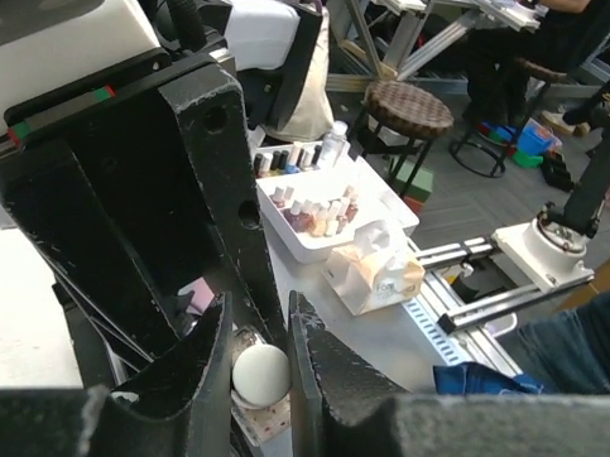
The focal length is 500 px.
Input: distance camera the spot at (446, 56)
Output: Roughly 2.98 meters.
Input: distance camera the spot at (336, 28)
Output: Roughly 2.77 meters.
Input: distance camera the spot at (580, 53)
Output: Roughly 2.49 meters.
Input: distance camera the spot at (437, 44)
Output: Roughly 2.72 meters.
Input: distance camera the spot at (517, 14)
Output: Roughly 2.49 meters.
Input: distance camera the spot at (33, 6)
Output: Roughly 0.10 meters.
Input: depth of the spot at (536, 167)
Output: Roughly 3.26 meters.
